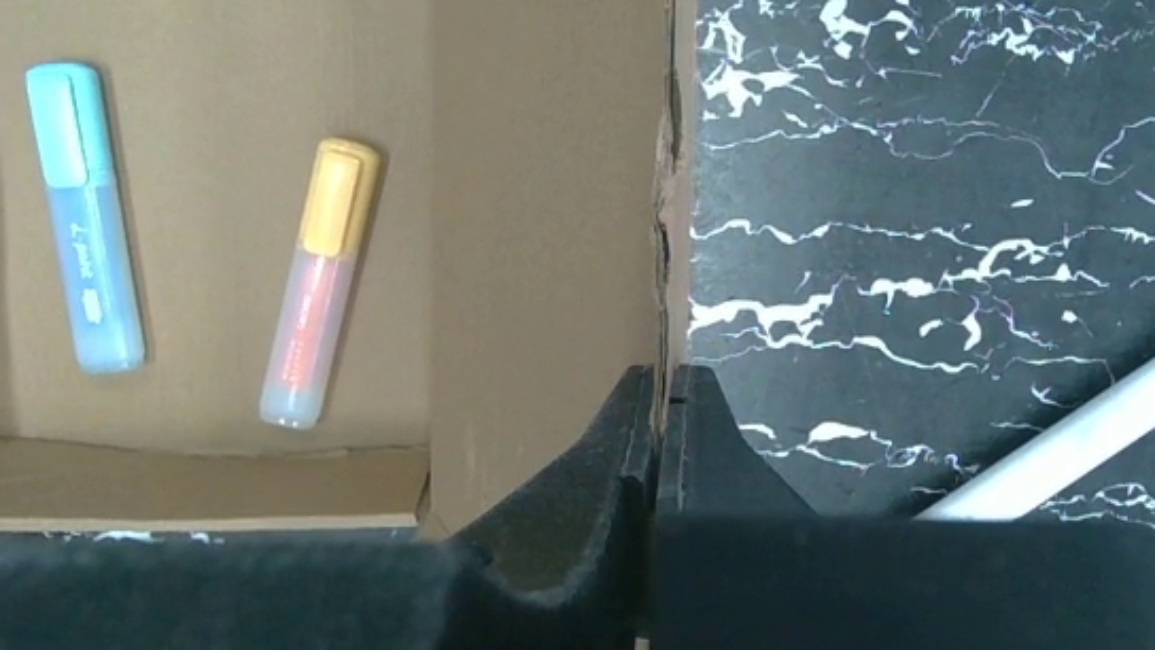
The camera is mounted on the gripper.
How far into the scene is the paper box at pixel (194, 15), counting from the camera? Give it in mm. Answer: From the lens, the paper box at pixel (194, 15) is about 351 mm away.
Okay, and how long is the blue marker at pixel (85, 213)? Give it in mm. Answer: Tip to tip, the blue marker at pixel (85, 213) measures about 118 mm.
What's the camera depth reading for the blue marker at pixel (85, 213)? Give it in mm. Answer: The blue marker at pixel (85, 213) is at a depth of 346 mm.
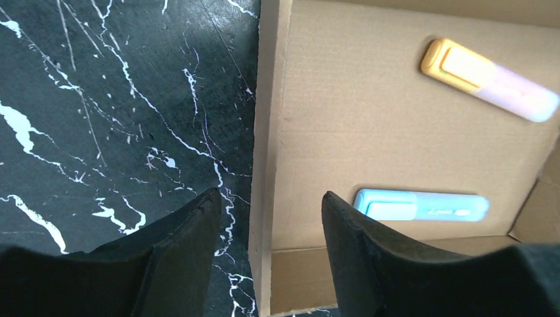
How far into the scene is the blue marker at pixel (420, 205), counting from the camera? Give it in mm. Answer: From the lens, the blue marker at pixel (420, 205) is about 216 mm away.
